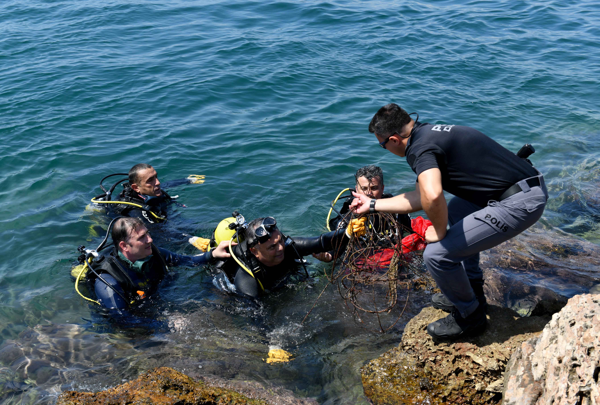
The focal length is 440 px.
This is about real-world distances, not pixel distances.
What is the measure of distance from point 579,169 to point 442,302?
6.72 metres

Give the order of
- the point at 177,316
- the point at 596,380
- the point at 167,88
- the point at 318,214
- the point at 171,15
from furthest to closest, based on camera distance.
the point at 171,15 > the point at 167,88 > the point at 318,214 > the point at 177,316 > the point at 596,380

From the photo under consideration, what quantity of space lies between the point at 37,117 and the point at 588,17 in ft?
61.8

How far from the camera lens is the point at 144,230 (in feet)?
16.2

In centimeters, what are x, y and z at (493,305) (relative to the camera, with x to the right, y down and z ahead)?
(164, 87, 371)

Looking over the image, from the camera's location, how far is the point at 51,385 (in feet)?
12.2

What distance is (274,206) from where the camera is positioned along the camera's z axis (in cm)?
739

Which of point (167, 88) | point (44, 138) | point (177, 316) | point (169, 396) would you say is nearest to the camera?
point (169, 396)

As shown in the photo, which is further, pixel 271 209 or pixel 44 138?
pixel 44 138

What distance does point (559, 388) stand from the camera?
96.6 inches

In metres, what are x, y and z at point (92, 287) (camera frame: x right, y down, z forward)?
(-2.42, 0.99, 5.11)

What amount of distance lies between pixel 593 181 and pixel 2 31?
18.2m

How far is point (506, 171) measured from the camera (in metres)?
3.12

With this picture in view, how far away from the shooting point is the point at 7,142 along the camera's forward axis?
9164 millimetres

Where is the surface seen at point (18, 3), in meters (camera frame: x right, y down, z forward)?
(-11.94, -8.45, 18.64)

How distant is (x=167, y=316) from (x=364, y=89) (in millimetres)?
8420

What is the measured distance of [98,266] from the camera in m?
4.91

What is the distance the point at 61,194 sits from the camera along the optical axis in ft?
25.4

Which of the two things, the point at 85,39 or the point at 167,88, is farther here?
the point at 85,39

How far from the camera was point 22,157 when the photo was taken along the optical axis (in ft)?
28.4

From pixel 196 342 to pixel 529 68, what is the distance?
12618mm

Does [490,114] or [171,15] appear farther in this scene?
[171,15]

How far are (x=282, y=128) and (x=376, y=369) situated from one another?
6.95m
